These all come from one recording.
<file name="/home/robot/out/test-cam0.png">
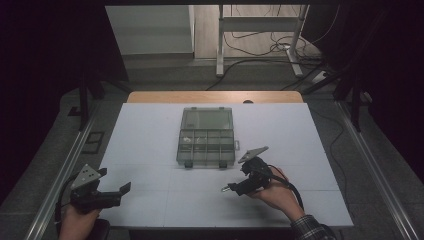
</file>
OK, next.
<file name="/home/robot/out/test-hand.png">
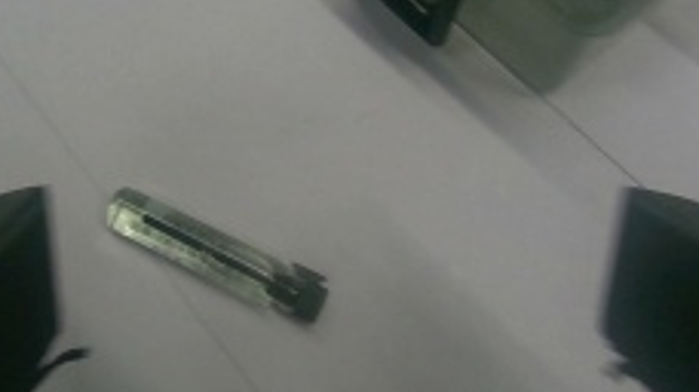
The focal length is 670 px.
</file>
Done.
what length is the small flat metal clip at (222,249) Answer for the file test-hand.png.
That's around 5.4 cm.
